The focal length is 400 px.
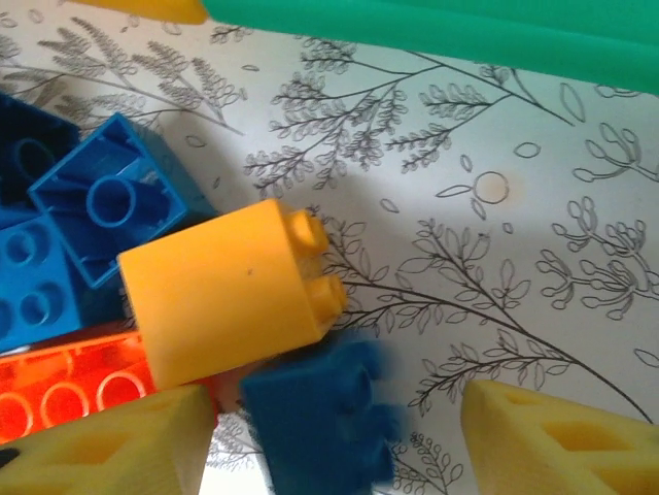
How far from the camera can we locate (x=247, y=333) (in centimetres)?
8.4

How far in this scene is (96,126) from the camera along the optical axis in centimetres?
12.5

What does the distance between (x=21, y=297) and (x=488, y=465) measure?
0.120m

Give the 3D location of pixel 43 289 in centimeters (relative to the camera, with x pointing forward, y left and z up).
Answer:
(10.3, 7.5, -1.1)

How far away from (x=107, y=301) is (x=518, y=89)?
0.424 ft

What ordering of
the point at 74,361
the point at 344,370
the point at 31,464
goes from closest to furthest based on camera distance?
the point at 31,464
the point at 344,370
the point at 74,361

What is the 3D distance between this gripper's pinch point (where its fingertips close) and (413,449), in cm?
3.3

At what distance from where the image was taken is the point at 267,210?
0.085 meters

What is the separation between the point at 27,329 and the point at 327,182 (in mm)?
89

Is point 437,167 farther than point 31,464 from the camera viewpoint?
Yes

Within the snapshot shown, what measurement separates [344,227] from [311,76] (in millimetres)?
45

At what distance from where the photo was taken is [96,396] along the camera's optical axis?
0.328 ft

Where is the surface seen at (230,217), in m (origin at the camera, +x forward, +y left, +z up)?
(0.086, 0.022, 0.006)

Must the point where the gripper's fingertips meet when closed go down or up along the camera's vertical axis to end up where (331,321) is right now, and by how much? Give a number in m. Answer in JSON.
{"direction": "up", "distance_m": 0.019}

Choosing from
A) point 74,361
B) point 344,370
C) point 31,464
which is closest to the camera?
point 31,464

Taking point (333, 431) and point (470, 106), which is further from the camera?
point (470, 106)

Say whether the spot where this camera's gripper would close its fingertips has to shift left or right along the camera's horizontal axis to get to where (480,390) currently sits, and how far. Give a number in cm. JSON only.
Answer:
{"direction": "right", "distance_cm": 3.0}

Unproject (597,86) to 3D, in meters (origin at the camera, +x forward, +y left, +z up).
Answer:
(0.106, -0.071, 0.043)

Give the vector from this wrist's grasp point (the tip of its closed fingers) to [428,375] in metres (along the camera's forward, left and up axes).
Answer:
(0.016, -0.025, 0.001)

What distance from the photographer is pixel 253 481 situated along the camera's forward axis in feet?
0.376

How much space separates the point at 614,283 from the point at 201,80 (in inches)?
5.09

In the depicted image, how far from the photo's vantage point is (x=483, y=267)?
0.108 metres

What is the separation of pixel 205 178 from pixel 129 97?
0.037 m

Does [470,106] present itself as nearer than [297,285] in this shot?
No

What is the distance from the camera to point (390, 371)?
11.1cm

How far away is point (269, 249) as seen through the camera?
84 mm

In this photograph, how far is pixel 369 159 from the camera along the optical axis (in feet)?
0.372
